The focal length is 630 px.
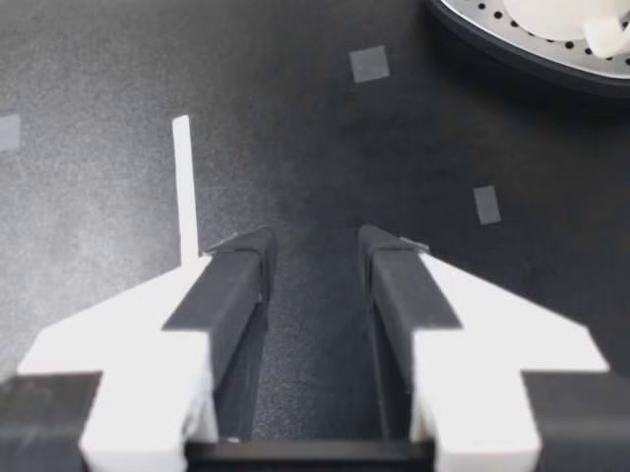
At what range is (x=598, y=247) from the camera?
0.986ft

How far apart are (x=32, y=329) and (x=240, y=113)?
0.526 feet

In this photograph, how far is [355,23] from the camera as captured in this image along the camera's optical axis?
13.70 inches

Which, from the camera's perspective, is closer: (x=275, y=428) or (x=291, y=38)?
(x=275, y=428)

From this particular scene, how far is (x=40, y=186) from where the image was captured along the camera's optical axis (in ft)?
1.152

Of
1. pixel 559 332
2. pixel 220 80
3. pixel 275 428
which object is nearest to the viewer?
pixel 559 332

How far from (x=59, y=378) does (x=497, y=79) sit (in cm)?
31.0

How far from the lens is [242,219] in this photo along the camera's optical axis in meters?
0.330

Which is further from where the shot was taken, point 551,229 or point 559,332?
point 551,229

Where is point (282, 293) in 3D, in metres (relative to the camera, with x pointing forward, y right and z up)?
(0.317, -0.015, -0.025)

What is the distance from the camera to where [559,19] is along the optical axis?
0.291 meters

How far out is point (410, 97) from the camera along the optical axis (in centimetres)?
33.3

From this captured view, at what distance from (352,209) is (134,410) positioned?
0.271 metres

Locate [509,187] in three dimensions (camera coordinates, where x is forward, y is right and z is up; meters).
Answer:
(0.314, 0.099, 0.029)

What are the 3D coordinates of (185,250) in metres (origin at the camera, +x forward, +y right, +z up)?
(0.330, -0.067, -0.003)

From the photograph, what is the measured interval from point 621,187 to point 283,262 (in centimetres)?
17.1

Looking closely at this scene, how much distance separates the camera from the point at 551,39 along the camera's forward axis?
29.2 centimetres

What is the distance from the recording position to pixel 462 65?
1.092ft

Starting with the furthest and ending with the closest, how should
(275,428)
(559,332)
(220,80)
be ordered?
(220,80) → (275,428) → (559,332)

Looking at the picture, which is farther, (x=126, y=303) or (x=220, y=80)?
(x=220, y=80)

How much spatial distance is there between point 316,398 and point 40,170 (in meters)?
0.201

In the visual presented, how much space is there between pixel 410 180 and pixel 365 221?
0.032 m

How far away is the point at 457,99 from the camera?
1.079ft
